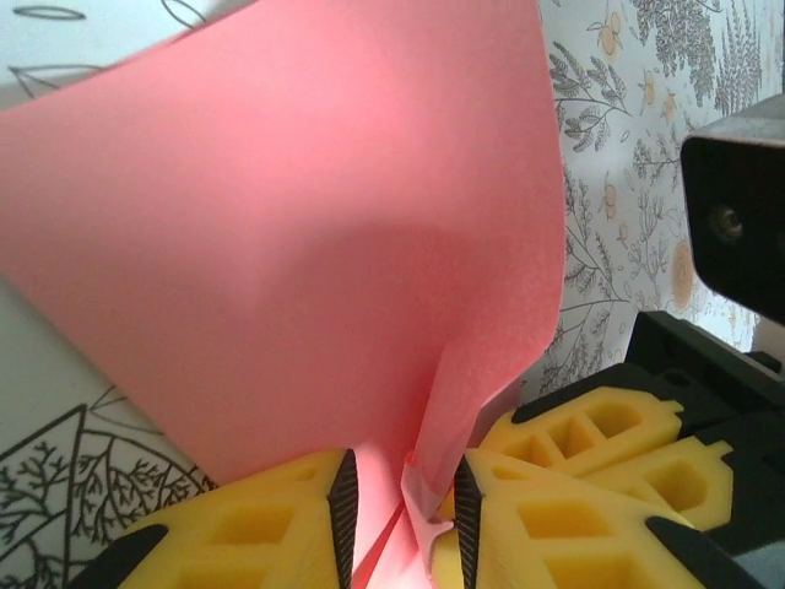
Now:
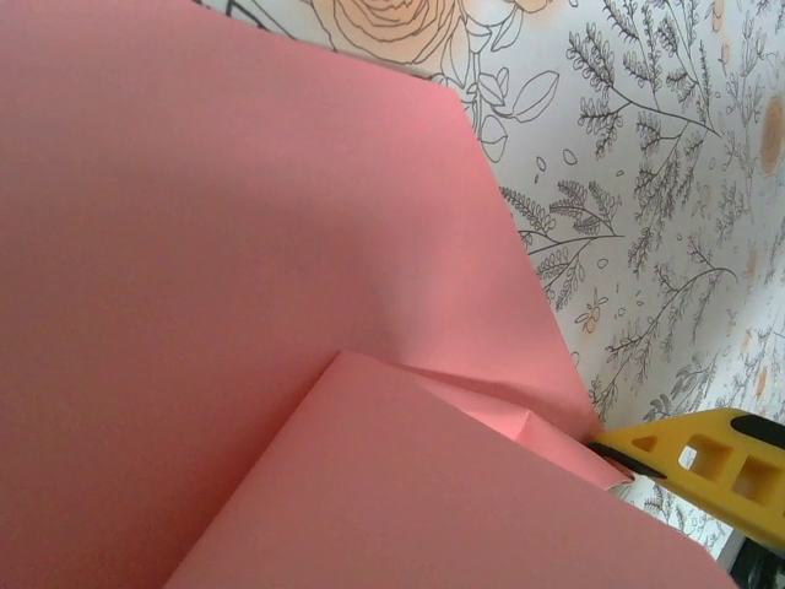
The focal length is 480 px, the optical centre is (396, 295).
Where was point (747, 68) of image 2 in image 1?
[648, 232]
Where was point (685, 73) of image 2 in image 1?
[583, 266]
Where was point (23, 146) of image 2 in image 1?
out of view
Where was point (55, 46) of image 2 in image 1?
out of view
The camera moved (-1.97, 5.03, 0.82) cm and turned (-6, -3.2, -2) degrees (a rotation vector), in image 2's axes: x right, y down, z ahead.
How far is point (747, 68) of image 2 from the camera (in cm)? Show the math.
Match in image 1: (648, 232)
Lens distortion: small
Corrected for the turn = (648, 232) rotated by (6, 3.2, 2) degrees = (692, 187)
Disparity in y = 187 − 68 = 119 px
Pixels from centre = 187 − 295 = -108 px
Depth = (focal length × move down − pixels from centre × move ahead) / disparity = (480 × 5.03 − (-108) × 0.82) / 119 = (2414.4 − (-88.56)) / 119 = 2502.96 / 119 = 21.0 cm
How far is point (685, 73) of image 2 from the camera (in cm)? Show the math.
Match in image 1: (583, 266)
Lens distortion: small
Corrected for the turn = (583, 266) rotated by (6, 3.2, 2) degrees = (619, 221)
Disparity in y = 221 − 73 = 148 px
Pixels from centre = 221 − 295 = -74 px
Depth = (focal length × move down − pixels from centre × move ahead) / disparity = (480 × 5.03 − (-74) × 0.82) / 148 = (2414.4 − (-60.68)) / 148 = 2475.08 / 148 = 16.7 cm
